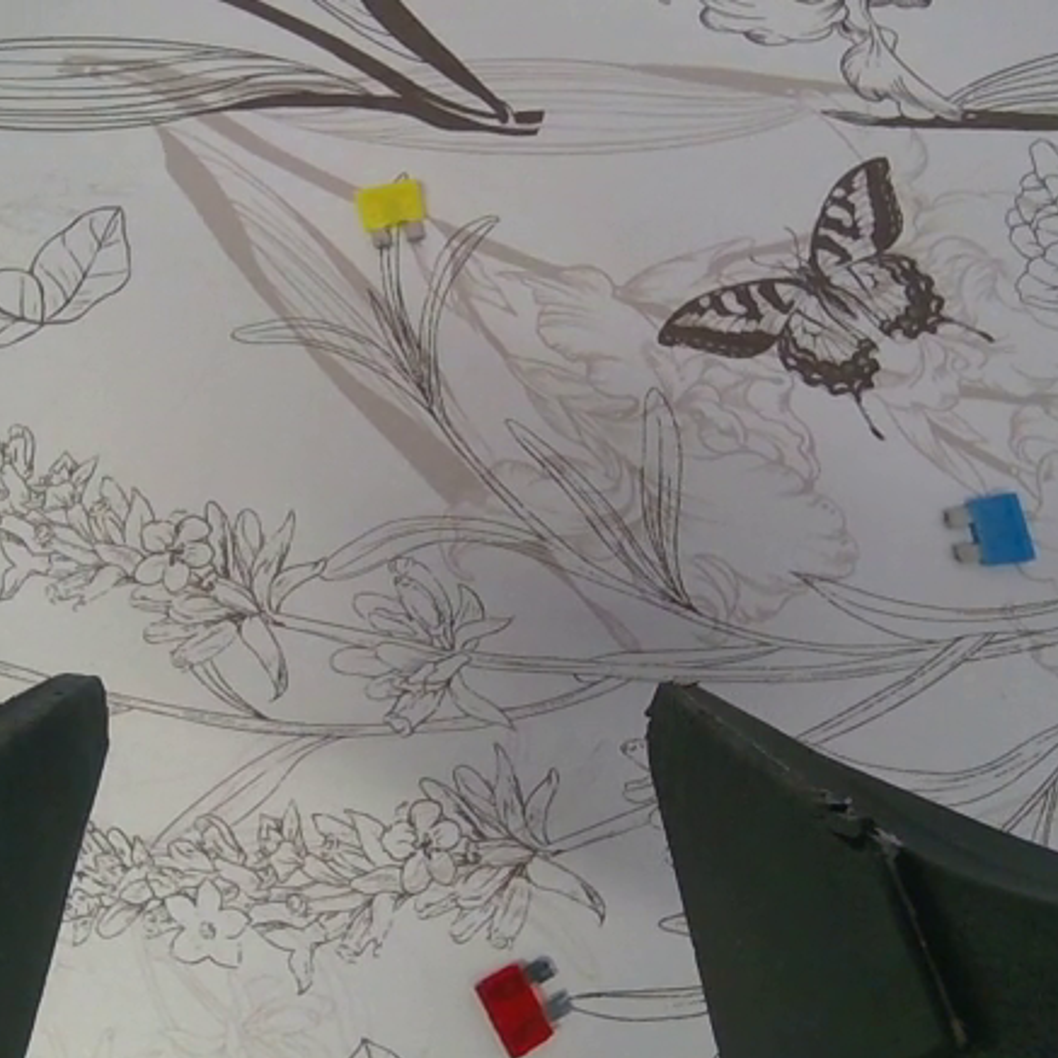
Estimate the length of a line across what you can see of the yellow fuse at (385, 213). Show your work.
Physical span ≈ 1.9 cm
Edges: (361, 217), (423, 208)
Span in pixels = √((423 − 361)² + (217 − 208)²) = 63 px
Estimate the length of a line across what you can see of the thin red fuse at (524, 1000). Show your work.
Physical span ≈ 1.8 cm
Edges: (509, 967), (543, 1040)
Span in pixels = √((543 − 509)² + (1040 − 967)²) = 81 px
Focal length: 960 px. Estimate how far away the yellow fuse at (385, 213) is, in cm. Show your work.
Depth = focal length × physical span ÷ span in pixels = 960 × 1.9 ÷ 63 = 29.0 cm
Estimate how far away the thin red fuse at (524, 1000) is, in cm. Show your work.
Depth = focal length × physical span ÷ span in pixels = 960 × 1.8 ÷ 81 = 21.3 cm
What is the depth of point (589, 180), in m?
0.28
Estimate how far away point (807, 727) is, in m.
0.24
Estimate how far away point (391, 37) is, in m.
0.30
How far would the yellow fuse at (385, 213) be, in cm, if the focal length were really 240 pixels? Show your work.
Depth = focal length × physical span ÷ span in pixels = 240 × 1.9 ÷ 63 = 7.2 cm
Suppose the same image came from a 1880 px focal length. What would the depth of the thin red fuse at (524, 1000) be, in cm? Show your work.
Depth = focal length × physical span ÷ span in pixels = 1880 × 1.8 ÷ 81 = 41.8 cm
